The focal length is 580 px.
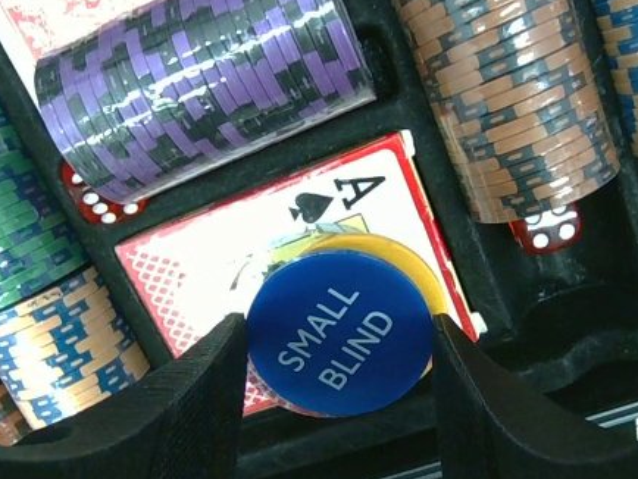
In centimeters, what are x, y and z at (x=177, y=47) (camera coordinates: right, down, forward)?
(-2.8, -3.8, 11.9)

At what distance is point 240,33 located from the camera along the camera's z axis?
11.6 centimetres

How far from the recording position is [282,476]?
173 millimetres

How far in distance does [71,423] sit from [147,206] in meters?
0.099

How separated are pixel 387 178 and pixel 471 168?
2.4 centimetres

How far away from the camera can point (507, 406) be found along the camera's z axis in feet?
0.276

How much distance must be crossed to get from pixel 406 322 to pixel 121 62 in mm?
87

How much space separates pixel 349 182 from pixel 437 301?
40 millimetres

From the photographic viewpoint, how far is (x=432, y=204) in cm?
15.9

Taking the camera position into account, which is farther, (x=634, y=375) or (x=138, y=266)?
(x=138, y=266)

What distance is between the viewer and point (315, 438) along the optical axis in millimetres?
170

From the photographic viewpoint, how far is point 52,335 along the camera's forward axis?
0.167 meters

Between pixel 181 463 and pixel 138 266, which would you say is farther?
pixel 138 266

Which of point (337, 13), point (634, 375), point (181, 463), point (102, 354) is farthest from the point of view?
point (102, 354)

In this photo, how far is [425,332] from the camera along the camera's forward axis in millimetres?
144

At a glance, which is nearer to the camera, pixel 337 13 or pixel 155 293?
pixel 337 13

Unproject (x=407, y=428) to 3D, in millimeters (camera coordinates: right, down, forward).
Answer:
(26, 55, 163)

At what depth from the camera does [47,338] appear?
166 mm

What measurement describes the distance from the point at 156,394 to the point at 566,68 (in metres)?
0.109

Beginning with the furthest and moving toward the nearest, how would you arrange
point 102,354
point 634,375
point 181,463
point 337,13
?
1. point 102,354
2. point 634,375
3. point 337,13
4. point 181,463

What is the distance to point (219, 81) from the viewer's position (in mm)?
119

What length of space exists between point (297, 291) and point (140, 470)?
0.073 m

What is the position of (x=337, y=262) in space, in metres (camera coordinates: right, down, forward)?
(0.005, 0.006, 0.140)
